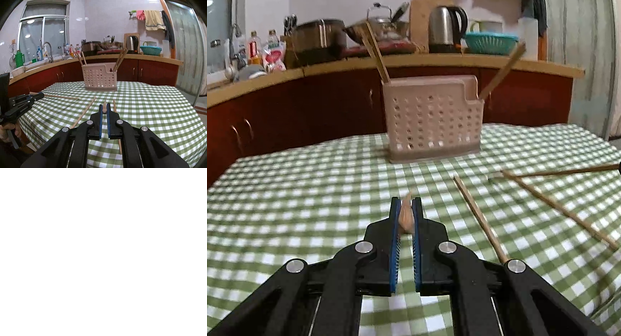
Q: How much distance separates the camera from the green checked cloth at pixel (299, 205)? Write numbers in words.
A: Two hundred ninety-two millimetres
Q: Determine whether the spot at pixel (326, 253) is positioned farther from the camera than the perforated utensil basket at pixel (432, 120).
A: No
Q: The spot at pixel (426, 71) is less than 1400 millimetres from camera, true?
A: Yes
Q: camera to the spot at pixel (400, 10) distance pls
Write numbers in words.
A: Six hundred fifty-seven millimetres
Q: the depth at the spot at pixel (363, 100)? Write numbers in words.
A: Eight hundred eight millimetres
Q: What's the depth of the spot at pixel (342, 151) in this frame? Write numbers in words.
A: Four hundred fifty-six millimetres
